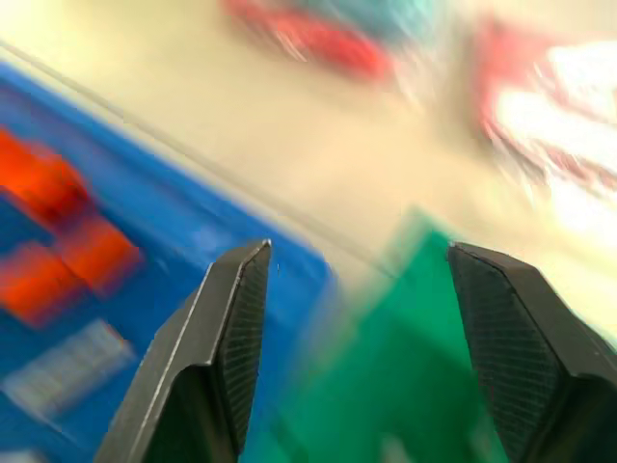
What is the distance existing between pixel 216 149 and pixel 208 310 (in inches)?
8.41

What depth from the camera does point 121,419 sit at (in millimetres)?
54

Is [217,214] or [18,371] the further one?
[217,214]

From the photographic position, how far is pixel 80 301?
0.617 ft

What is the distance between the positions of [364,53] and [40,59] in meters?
0.257

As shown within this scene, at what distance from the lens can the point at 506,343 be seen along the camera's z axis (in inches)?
2.77

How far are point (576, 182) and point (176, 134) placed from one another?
307 millimetres

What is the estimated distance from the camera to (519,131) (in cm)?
29.4

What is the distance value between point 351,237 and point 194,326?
0.590 ft

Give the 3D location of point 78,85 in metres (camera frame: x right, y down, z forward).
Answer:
(-0.164, -0.106, 0.274)

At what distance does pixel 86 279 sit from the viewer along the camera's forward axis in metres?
0.191

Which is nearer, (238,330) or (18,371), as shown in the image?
(238,330)

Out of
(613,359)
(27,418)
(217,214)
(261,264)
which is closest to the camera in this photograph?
(613,359)

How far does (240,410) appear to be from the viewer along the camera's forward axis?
0.068 meters

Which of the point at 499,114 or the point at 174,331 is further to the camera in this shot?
the point at 499,114

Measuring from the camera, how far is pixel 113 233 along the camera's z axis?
205 millimetres

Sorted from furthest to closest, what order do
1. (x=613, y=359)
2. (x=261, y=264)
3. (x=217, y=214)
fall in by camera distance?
(x=217, y=214)
(x=261, y=264)
(x=613, y=359)

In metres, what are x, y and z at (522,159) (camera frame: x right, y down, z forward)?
(0.168, -0.055, 0.291)

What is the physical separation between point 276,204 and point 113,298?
0.353 feet

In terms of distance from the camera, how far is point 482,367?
79mm

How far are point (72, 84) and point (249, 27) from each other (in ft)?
0.511

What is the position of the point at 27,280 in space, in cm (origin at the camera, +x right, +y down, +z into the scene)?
(-13.3, 2.4, 18.1)

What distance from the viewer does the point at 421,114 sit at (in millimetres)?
318
